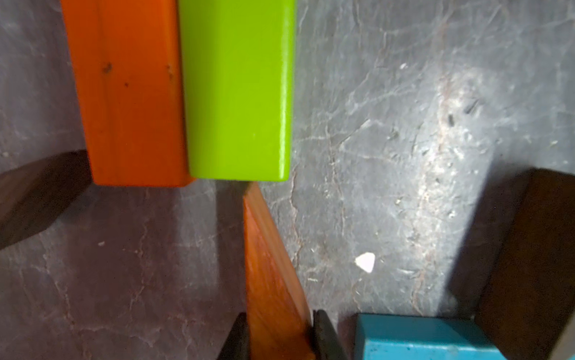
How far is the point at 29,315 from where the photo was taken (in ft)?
0.409

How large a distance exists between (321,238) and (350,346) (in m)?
0.055

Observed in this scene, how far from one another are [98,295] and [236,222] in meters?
0.082

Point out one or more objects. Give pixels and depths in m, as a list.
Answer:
- orange block (127,81): 0.066 m
- green block (240,78): 0.065 m
- reddish wedge (271,290): 0.077 m
- dark wedge (10,202): 0.078 m

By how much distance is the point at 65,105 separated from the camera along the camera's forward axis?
9.9cm

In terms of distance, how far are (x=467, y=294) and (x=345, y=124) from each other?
87 millimetres

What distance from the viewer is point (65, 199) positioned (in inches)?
3.95

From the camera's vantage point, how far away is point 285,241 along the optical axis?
0.349ft

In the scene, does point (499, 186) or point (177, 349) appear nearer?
point (499, 186)

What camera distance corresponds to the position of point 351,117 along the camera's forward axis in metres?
0.094

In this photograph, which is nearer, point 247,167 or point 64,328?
point 247,167

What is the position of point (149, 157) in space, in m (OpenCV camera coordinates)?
(-0.040, -0.006, 0.071)

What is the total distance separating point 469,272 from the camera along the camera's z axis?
10.4cm

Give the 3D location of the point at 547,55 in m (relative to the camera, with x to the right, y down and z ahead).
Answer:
(0.088, -0.039, 0.086)

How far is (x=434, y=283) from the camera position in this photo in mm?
106

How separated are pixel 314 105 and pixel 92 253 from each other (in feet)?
0.394

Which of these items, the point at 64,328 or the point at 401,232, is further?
the point at 64,328

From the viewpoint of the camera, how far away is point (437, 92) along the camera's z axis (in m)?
0.090
